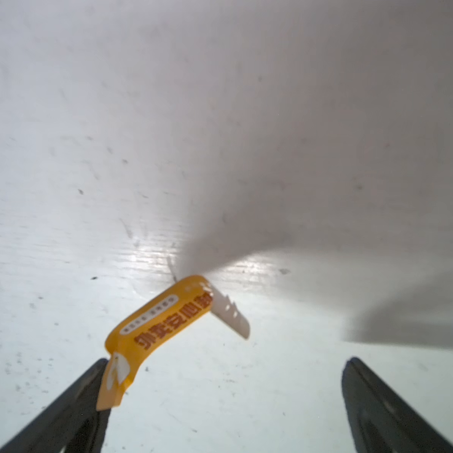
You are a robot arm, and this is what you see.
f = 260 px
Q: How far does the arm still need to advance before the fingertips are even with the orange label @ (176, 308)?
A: Approximately 9 millimeters
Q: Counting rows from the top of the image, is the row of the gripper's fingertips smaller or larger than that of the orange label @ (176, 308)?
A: Larger
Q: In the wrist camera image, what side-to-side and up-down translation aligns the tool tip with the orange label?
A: 20 millimeters left / 20 millimeters up
